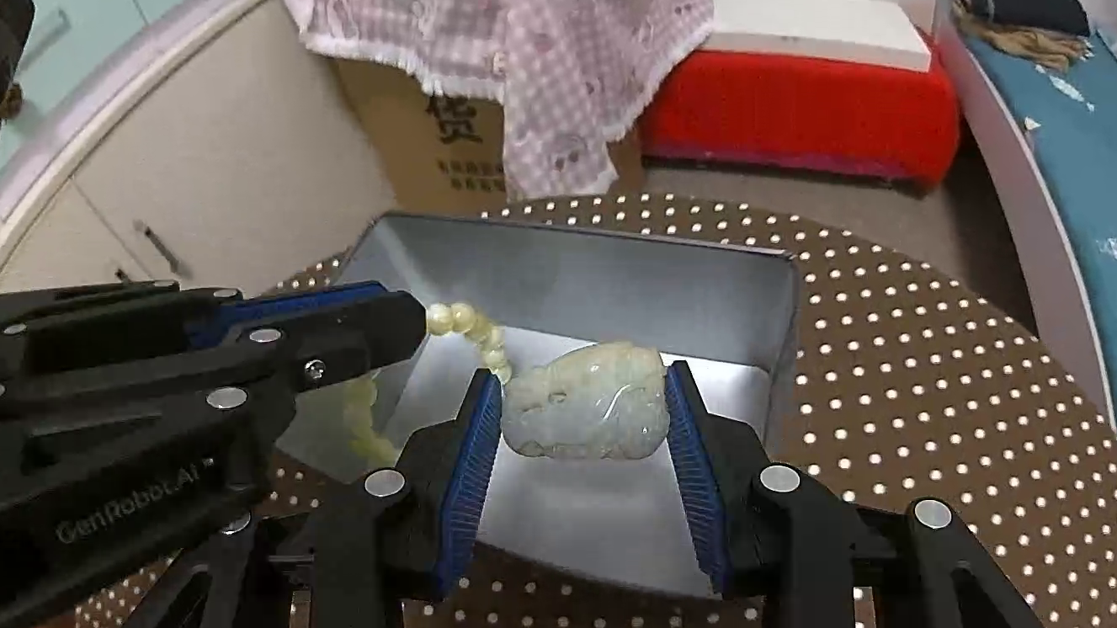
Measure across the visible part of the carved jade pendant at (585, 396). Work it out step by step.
Physical size: about 2.7 cm
Edges: (585, 346), (585, 459)
Size in the image = 459 - 346 = 113 px
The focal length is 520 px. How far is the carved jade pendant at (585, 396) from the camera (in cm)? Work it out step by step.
Distance from the camera = focal length * physical size / size in the image = 520 * 2.7 / 113 = 12.4 cm
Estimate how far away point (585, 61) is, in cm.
71.4
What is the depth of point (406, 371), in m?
0.203
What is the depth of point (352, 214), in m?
0.960
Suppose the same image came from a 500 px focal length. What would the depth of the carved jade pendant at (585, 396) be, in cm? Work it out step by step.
Distance from the camera = focal length * physical size / size in the image = 500 * 2.7 / 113 = 11.9 cm
